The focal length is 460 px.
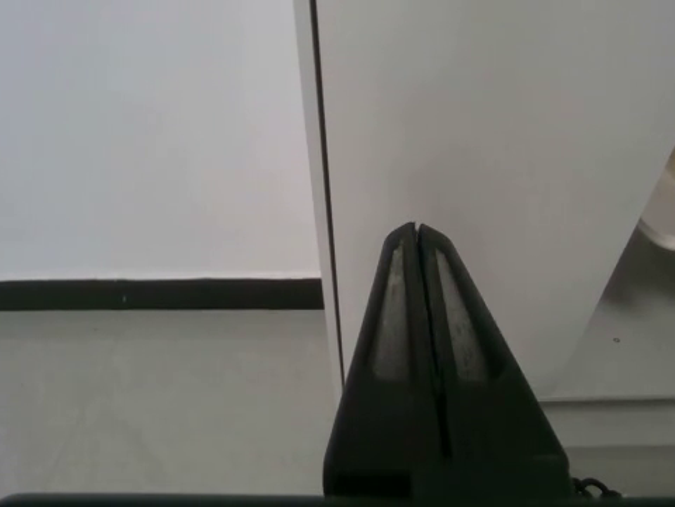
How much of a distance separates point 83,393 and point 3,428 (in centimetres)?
10.2

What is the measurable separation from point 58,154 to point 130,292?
0.245 meters

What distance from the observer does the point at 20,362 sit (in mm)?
760

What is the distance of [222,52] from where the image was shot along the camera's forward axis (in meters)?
0.535

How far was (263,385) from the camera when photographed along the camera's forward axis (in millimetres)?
697

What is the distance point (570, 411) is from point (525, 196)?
17.87 inches

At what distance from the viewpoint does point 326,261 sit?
34.9 cm

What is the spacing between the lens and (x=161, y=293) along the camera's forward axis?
78.6 centimetres

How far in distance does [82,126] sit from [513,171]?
543 millimetres

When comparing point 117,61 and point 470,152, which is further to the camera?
point 117,61

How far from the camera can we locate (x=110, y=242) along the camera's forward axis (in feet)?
2.407

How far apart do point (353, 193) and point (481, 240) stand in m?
0.106

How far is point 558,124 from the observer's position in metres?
0.279

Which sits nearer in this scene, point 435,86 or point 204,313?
point 435,86

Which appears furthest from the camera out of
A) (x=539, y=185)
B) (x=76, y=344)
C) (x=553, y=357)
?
(x=76, y=344)

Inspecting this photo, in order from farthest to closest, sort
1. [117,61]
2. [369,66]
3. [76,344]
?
[76,344]
[117,61]
[369,66]

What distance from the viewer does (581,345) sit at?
1.813 ft

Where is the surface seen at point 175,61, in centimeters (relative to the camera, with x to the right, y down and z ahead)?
(-18.3, -21.8, 54.6)

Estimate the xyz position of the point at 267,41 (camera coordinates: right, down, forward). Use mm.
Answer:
(-76, -235, 524)

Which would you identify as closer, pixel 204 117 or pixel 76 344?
pixel 204 117

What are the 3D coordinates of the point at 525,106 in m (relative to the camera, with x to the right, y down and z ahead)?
(0.114, -0.089, 0.272)

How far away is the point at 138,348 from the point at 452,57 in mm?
681

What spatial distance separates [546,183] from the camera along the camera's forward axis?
1.014 ft
